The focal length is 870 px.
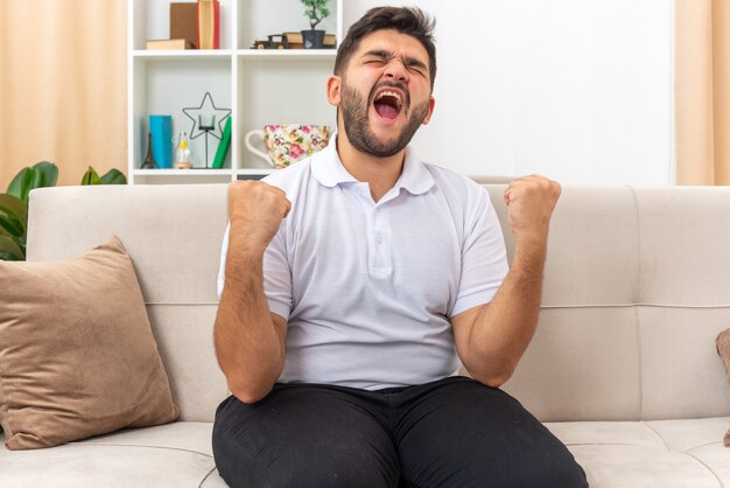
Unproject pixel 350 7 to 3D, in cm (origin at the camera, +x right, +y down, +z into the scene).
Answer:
(-6, -96, 355)

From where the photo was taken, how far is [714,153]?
3471 mm

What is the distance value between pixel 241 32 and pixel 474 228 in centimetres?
216

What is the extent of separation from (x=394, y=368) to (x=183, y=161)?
212 cm

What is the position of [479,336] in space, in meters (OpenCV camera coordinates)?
(0.20, 0.17, 1.56)

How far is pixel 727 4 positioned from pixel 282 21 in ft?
5.78

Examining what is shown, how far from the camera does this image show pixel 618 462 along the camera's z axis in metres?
1.52

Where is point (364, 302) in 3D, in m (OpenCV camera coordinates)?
(0.00, 0.11, 1.58)

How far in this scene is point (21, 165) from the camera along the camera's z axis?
140 inches

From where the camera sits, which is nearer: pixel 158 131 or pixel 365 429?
pixel 365 429

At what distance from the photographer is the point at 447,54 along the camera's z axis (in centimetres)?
358

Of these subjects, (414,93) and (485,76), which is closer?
(414,93)

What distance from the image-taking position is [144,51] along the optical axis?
3373mm

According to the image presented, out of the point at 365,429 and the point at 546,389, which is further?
the point at 546,389

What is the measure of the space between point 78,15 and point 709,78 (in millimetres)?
2528

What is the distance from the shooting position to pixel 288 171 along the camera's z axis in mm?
1685

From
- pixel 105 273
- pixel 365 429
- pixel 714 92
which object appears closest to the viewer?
pixel 365 429

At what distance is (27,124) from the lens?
140 inches

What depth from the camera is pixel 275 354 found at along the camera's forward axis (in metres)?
1.45

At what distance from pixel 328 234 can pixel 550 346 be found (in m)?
0.56

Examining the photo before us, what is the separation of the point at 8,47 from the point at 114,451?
8.34 ft

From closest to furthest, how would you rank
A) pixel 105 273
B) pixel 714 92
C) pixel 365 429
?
pixel 365 429 < pixel 105 273 < pixel 714 92

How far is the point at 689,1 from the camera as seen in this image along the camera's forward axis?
3408 mm
